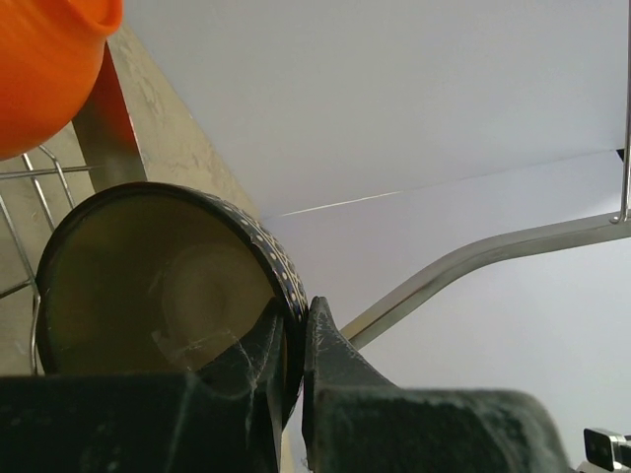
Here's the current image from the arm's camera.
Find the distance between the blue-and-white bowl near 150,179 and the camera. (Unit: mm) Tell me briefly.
I don't see the blue-and-white bowl anywhere in the frame.
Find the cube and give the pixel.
The camera can't see the cube from here.
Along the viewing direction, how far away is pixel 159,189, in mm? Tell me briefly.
About 125 millimeters from the camera.
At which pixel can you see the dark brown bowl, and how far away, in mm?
159,286, 156 millimeters
